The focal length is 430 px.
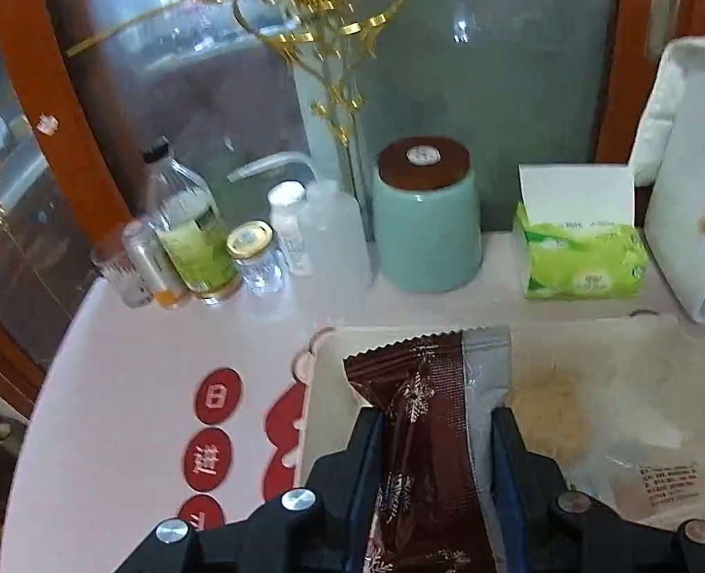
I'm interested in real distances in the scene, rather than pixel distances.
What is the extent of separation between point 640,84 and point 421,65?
23.9cm

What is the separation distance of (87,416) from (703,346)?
0.623 meters

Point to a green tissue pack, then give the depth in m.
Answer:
(581, 255), 0.361 m

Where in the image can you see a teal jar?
(429, 220)

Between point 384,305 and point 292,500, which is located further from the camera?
point 384,305

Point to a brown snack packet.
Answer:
[425,469]

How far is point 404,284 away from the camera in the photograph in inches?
17.29

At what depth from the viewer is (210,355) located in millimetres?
437

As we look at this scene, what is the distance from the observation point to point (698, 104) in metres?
0.264

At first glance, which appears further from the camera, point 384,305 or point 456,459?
point 384,305

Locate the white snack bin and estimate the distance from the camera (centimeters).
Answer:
(694, 372), 25.9 centimeters

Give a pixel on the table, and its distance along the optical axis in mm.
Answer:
[121,400], 418 mm

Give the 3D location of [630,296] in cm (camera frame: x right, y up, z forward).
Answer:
(29.0, -0.7, 37.8)

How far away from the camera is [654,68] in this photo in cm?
32.4

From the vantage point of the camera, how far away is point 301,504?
0.073 m

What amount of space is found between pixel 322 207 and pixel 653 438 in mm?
362

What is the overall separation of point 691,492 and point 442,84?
43.2 centimetres

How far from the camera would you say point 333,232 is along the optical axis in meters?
0.404

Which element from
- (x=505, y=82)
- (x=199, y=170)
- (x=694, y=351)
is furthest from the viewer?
(x=199, y=170)

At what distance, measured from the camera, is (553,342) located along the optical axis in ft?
0.971

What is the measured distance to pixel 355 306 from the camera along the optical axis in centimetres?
44.8

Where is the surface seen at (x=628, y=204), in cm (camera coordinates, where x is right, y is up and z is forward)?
(27.8, 9.1, 36.4)
